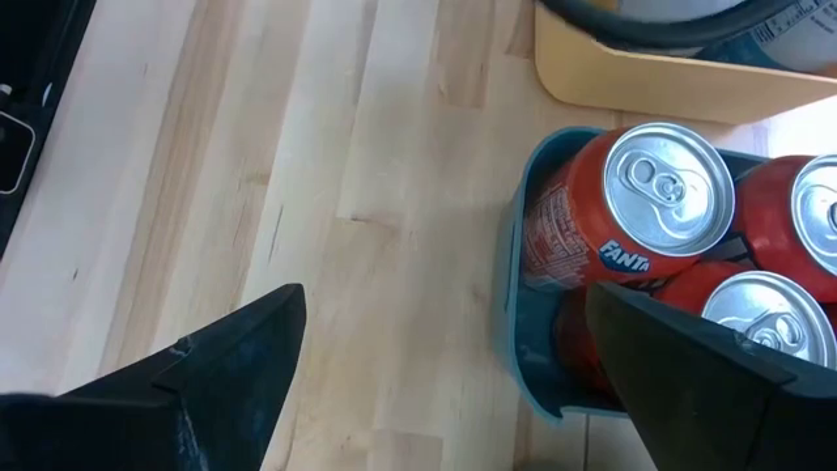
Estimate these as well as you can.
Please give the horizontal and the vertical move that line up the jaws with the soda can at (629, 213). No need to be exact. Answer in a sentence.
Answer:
Move 7 cm to the right and 1 cm up.
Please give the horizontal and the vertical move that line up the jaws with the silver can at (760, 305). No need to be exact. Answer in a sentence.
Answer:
Move 12 cm to the right and 2 cm down.
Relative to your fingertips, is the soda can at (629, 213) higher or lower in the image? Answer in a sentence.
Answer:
The soda can at (629, 213) is higher in the image.
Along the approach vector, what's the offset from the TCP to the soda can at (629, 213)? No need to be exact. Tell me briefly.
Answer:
6 cm forward.
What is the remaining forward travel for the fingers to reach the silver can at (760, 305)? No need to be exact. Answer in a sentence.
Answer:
It's 4 cm.
